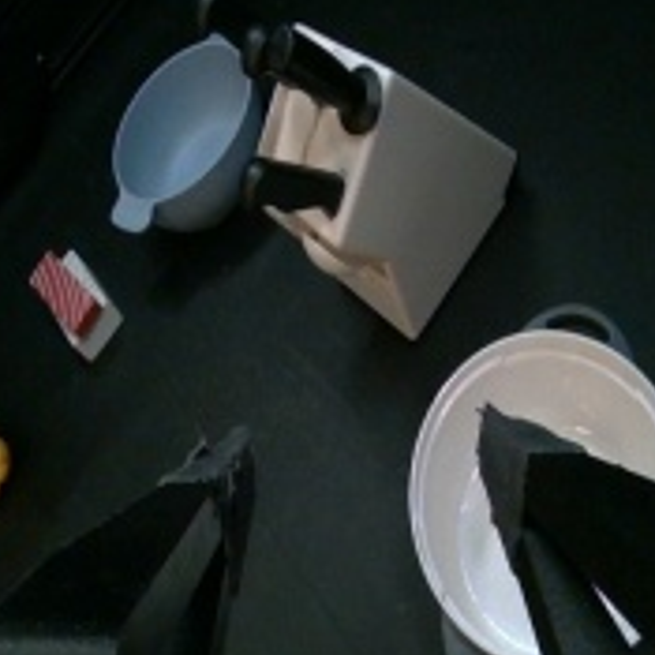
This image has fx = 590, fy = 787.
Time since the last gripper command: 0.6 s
Checking: how far is the spot at pixel (349, 387) from the point at (462, 548)?
13 cm
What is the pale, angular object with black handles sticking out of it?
A knife block
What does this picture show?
A dark surface seen from above, with a knife block, a blue-grey bowl, a white-lined pot and a small red-and-white striped item, and two dark gripper fingers in the foreground.
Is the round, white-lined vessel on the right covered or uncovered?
It is uncovered.
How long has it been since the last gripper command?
It has been 0.6 seconds since the last gripper command.
